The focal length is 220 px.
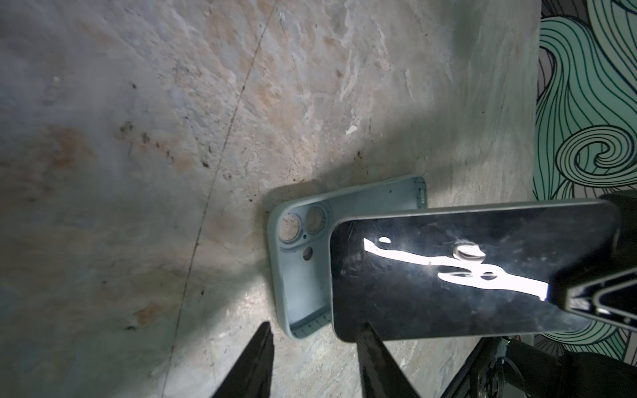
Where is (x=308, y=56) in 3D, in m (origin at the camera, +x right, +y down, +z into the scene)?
(-0.003, -0.079, 0.127)

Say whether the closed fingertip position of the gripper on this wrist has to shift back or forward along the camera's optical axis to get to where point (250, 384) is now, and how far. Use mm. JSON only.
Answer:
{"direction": "back", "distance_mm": 30}

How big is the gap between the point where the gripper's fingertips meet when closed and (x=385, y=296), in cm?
4.8

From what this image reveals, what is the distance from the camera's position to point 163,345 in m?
0.09

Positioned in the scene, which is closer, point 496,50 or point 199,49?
point 199,49

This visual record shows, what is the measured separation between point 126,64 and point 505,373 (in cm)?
51.4

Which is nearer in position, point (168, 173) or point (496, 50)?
point (168, 173)

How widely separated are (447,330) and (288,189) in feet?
0.38

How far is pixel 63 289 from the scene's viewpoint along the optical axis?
76 mm

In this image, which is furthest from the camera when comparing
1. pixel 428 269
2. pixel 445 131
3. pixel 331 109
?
pixel 445 131

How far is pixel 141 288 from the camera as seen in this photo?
0.09 metres

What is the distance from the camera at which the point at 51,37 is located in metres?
0.07

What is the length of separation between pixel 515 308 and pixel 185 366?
0.557 feet

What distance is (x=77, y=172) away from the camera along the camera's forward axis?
0.08 metres

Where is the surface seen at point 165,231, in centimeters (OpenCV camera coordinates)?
(-6.1, 1.0, 9.2)

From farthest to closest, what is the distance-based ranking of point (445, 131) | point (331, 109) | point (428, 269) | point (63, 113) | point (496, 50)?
point (496, 50) → point (445, 131) → point (331, 109) → point (428, 269) → point (63, 113)

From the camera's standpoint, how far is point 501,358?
33.7 cm

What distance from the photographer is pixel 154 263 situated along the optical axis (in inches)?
3.56

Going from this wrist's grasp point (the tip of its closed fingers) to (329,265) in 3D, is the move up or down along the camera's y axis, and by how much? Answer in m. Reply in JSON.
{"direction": "up", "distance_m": 0.021}

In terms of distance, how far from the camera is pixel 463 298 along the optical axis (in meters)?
0.12

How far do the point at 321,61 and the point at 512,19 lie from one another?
390mm

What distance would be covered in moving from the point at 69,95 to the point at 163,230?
0.05 meters

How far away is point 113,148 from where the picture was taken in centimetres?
8.1

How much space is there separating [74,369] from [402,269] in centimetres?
13.9

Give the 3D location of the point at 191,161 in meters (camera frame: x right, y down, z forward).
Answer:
(-0.052, -0.017, 0.096)

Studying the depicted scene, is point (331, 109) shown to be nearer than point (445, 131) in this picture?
Yes

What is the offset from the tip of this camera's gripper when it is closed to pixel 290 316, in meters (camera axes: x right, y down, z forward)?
(-0.012, 0.009, 0.035)
